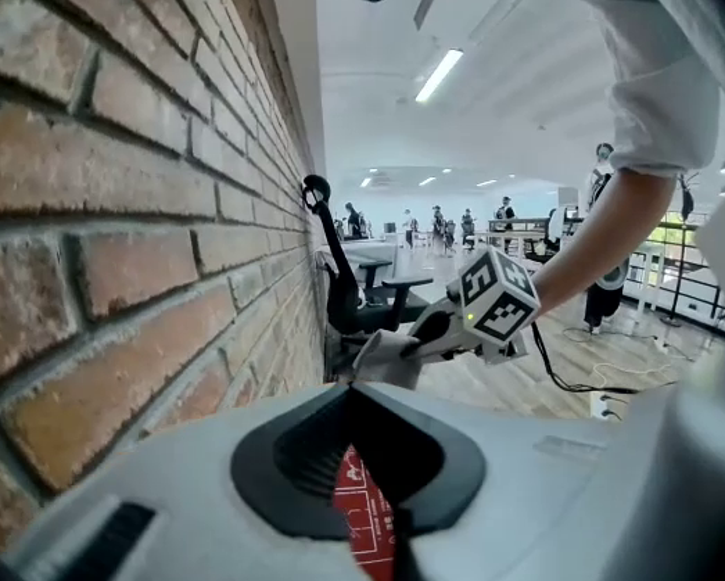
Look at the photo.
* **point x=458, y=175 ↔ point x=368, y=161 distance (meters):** 2.24
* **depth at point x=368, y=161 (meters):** 3.75
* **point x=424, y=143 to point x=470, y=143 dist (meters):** 1.00
